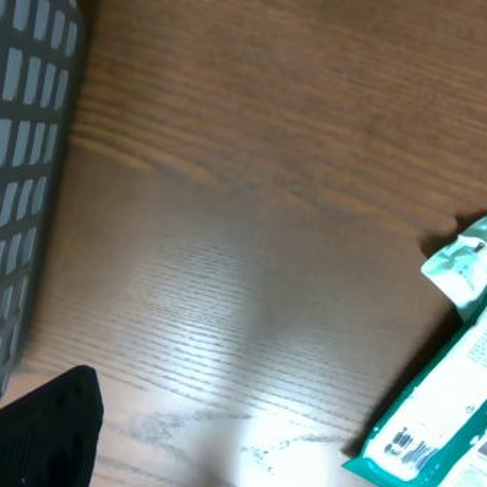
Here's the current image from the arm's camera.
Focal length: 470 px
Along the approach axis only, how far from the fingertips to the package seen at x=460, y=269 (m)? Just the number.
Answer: 0.235
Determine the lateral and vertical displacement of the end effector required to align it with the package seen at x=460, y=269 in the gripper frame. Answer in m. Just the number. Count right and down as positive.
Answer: [+0.127, +0.113]
